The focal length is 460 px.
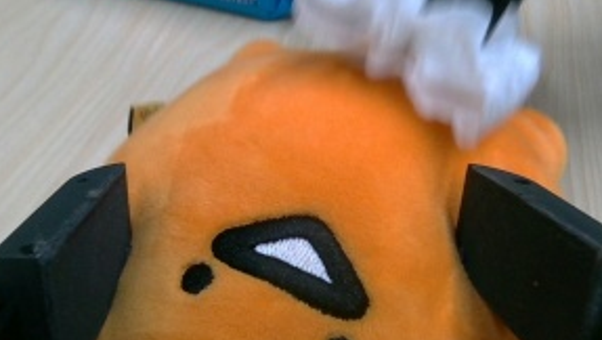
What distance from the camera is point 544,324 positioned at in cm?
7.8

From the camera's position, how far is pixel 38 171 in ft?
0.673

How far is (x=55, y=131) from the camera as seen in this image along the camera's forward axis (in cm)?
22.2

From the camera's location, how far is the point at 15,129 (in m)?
0.221

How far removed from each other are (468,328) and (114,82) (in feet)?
0.740

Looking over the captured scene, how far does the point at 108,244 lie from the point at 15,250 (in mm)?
21

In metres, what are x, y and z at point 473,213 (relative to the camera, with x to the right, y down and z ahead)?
(0.035, 0.009, 0.097)

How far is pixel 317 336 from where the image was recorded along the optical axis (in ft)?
0.275

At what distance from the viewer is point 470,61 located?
107 mm

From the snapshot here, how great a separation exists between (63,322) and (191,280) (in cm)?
2.8

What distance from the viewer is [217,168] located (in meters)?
0.093

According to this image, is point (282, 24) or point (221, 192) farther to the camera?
point (282, 24)

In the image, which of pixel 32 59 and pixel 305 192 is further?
pixel 32 59

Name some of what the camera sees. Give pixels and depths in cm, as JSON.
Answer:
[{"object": "wipe", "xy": [428, 45], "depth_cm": 11.0}]

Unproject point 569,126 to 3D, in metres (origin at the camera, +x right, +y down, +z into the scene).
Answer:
(0.139, -0.023, 0.252)

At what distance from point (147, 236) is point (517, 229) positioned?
0.070 m

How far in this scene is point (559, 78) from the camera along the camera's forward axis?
279 millimetres

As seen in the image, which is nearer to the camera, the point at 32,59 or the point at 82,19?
the point at 32,59
